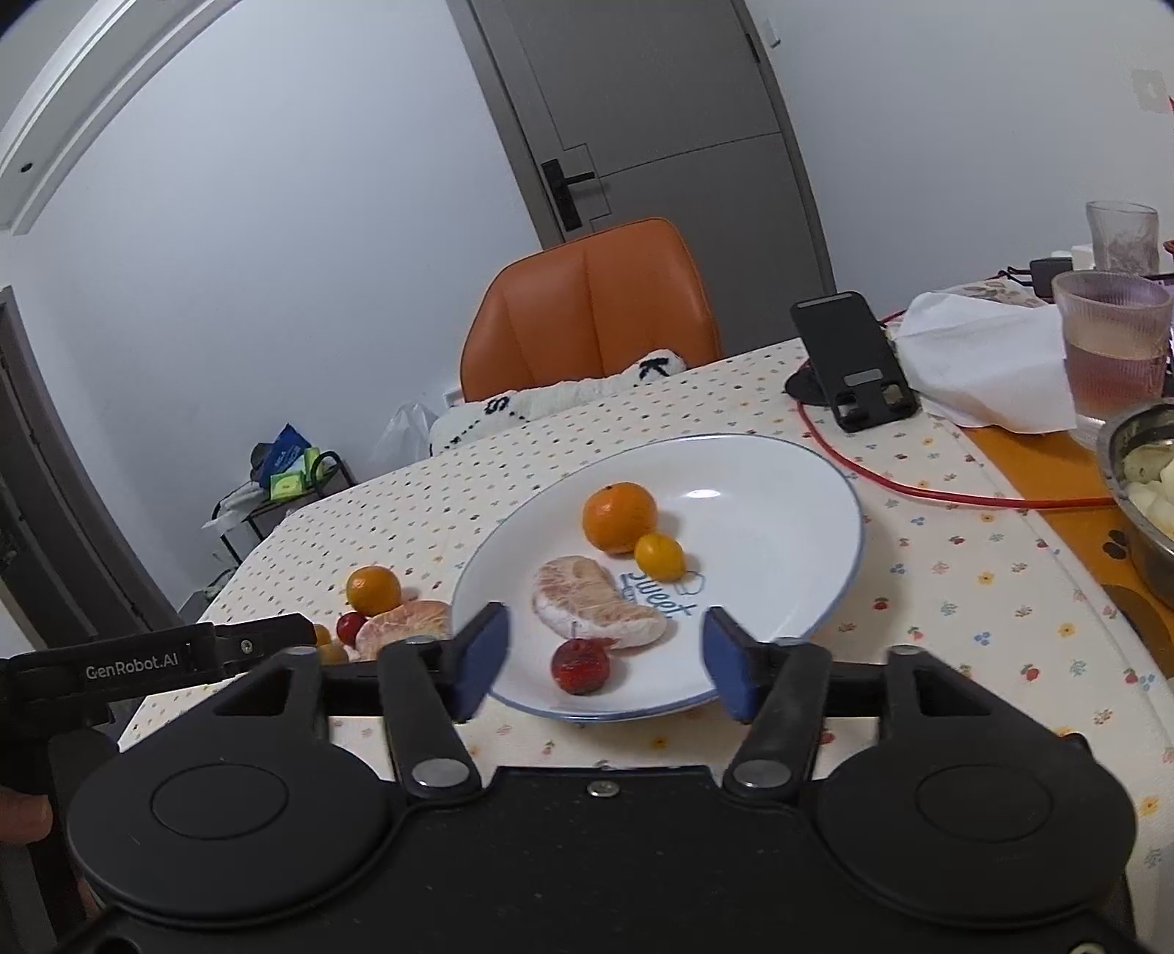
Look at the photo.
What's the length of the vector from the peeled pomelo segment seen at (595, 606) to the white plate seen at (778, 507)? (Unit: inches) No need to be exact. 4 in
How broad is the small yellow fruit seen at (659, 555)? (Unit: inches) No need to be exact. Around 1 in across.
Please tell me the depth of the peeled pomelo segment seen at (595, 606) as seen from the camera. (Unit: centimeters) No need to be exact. 26 cm from the camera.
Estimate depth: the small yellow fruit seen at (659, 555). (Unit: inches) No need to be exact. Its depth is about 11 in.
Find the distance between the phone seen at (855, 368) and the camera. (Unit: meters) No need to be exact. Close to 0.36 m.
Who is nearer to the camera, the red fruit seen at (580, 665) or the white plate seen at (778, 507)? Pretty sure it's the red fruit.
